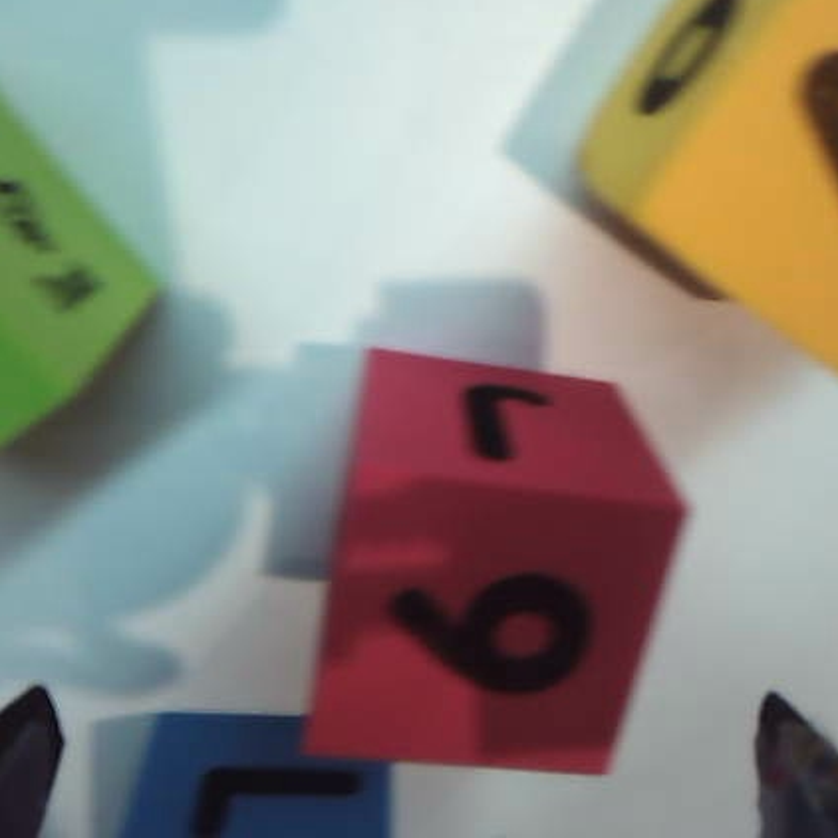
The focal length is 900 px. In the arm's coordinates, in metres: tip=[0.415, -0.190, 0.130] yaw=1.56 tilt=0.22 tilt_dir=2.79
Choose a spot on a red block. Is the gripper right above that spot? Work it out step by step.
Red block: at (495, 562)
Spot straight below the gripper: (408, 571)
Offset right in the image ≈ 0.012 m
Offset up in the image ≈ 0.001 m
Image right, in the arm's axes = (cos(yaw), sin(yaw)) = (cos(1.56), sin(1.56)) = (0.011, 1.000)
Image up, in the arm's axes = (-sin(yaw), cos(yaw)) = (-1.000, 0.011)
Move = offset right · image right + offset up · image up = 0.012 · (0.011, 1.000) + 0.001 · (-1.000, 0.011) = (-0.001, 0.012) m
Target = tip + move = (0.415, -0.190) + (-0.001, 0.012) = (0.414, -0.178) m
Distance to move = √((-0.001)² + 0.012²) = 0.012 m
Lined up (within 0.02 m)? 0.012 < 0.02, so yes
